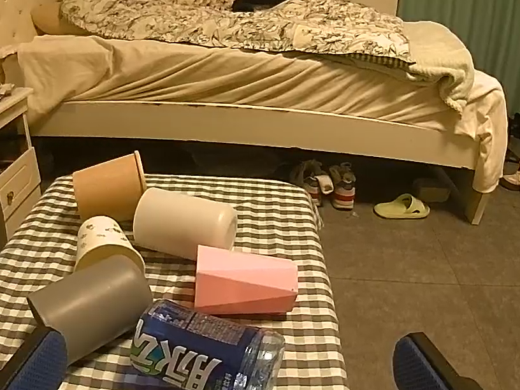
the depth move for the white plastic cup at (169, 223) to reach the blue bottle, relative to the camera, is closer
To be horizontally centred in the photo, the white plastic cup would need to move right.
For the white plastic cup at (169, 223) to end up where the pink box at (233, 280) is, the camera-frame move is 67mm to the right, 51mm down and 64mm back.
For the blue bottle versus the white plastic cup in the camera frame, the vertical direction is down.
